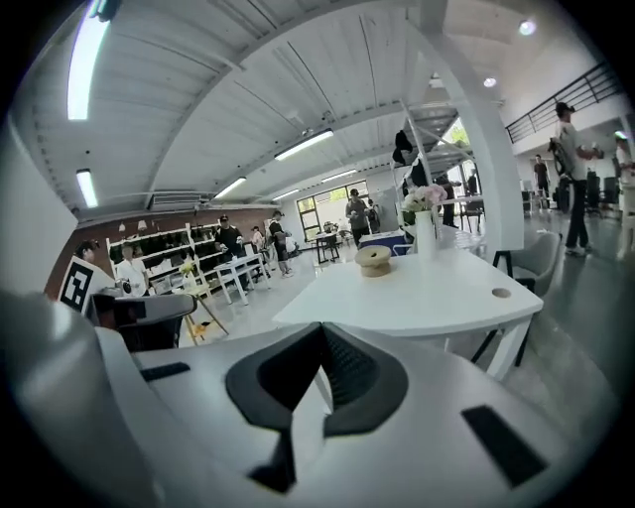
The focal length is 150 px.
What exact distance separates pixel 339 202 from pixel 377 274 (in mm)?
4413

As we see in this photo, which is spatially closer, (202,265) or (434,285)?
(434,285)

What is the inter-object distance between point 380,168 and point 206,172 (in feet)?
16.093

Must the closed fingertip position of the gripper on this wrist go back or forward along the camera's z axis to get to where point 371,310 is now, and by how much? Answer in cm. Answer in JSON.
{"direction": "forward", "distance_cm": 31.2}

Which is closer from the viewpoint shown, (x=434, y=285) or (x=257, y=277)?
(x=434, y=285)

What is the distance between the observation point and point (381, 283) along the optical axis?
1.840 ft

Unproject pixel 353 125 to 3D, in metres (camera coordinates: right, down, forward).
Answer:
(0.553, -2.240, 2.170)

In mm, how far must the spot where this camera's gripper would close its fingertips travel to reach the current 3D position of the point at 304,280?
3155

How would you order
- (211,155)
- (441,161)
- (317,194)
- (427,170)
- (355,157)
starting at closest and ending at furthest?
(427,170) < (441,161) < (211,155) < (355,157) < (317,194)

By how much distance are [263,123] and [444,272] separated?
2.903 meters

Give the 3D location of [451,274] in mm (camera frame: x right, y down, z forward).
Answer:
(484, 87, 454)

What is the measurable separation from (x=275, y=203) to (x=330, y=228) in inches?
84.88

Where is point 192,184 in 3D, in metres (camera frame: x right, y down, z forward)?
(-3.228, -1.675, 2.845)

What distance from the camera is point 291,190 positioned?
4.769 m

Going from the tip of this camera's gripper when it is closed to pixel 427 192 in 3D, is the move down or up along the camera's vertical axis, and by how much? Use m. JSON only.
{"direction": "up", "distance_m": 0.298}

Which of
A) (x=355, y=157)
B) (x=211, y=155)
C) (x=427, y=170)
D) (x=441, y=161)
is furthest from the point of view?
(x=355, y=157)

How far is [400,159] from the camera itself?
1.548m

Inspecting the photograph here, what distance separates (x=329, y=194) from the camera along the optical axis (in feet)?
15.389

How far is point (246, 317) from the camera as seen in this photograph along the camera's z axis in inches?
80.00

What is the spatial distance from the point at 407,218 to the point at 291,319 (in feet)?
9.686

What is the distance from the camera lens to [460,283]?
1.262 ft

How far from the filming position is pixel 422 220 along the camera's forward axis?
0.617m

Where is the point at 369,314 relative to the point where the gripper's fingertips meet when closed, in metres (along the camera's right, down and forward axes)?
(0.143, 0.129, 0.297)

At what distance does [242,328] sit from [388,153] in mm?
5180

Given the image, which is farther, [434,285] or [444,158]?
[444,158]

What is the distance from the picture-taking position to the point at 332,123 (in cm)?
223.2

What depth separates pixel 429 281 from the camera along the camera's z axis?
1.530 ft
